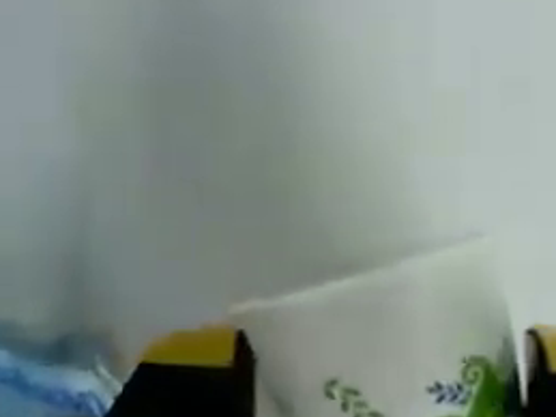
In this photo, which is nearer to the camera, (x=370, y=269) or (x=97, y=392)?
(x=97, y=392)

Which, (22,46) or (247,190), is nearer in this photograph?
(247,190)

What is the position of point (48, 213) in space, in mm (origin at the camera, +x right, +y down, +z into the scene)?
(-93, 6, 168)

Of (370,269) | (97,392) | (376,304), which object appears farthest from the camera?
(370,269)

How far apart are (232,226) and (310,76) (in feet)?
0.22

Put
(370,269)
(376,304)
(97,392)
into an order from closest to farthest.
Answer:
(376,304)
(97,392)
(370,269)

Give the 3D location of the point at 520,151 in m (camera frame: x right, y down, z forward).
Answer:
(0.094, -0.020, 0.159)

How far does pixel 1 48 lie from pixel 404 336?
0.741 feet

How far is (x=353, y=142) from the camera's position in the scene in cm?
16.6

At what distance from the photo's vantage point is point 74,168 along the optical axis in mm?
172

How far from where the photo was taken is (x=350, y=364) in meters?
0.09

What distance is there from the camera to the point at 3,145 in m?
0.18

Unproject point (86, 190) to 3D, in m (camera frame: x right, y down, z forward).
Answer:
(-0.076, -0.004, 0.169)

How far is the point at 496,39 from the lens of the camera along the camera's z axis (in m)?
0.17

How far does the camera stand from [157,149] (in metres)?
0.17

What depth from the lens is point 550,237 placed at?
0.15 metres

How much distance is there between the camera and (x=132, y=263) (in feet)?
0.53

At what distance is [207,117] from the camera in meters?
0.17

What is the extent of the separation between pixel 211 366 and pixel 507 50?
0.17m

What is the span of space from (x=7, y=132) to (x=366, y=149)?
0.16 m

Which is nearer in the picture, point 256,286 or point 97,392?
point 97,392

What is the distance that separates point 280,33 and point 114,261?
11.3cm

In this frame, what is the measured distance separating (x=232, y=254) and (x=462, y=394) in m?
0.09
